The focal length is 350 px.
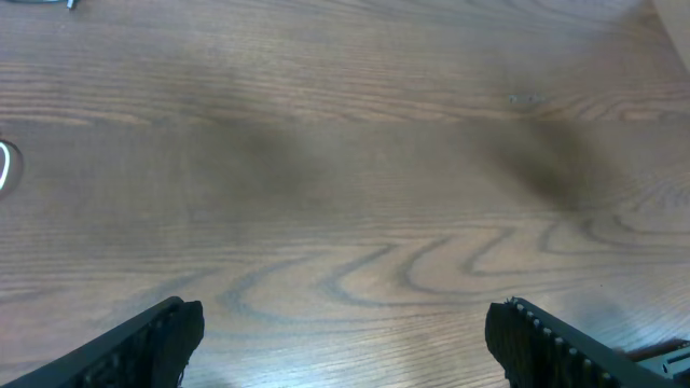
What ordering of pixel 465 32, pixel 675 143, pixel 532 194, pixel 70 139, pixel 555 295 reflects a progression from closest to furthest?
pixel 70 139
pixel 555 295
pixel 532 194
pixel 465 32
pixel 675 143

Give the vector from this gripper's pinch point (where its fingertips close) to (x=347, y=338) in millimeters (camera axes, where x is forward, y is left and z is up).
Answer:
(304, -1, -131)

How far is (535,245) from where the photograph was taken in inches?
20.20

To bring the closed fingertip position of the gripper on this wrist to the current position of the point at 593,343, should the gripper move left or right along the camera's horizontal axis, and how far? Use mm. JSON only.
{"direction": "right", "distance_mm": 50}

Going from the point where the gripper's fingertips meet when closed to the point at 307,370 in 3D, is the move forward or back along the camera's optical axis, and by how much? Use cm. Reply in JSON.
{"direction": "forward", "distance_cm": 28.2}

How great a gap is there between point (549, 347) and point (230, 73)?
18.80 inches

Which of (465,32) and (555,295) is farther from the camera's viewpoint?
(465,32)

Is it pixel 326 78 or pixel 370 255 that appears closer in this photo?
pixel 370 255

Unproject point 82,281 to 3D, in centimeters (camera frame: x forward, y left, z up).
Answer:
(34.6, 26.5, -8.7)

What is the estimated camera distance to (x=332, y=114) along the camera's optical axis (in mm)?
486

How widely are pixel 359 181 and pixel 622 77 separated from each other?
638 mm

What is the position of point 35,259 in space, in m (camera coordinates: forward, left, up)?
(0.341, 0.308, -0.063)

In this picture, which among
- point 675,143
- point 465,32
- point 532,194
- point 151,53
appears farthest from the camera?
point 675,143

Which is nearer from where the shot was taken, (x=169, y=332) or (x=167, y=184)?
(x=169, y=332)

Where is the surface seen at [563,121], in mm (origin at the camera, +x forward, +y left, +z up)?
(615, -381, 130)

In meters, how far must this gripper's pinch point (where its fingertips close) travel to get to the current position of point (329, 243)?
0.335

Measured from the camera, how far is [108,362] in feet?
0.212

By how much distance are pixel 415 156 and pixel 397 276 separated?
17.3 cm

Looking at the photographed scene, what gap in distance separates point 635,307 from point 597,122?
327mm

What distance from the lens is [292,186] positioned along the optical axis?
43.8 cm

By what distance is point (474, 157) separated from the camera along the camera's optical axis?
1.748 feet

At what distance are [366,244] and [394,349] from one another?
5.03 inches

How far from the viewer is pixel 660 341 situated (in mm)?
521

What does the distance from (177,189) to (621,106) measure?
797 millimetres

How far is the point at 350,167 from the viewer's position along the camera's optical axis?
18.46 inches

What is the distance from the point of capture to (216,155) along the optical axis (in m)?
0.423

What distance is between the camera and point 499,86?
59.7 cm
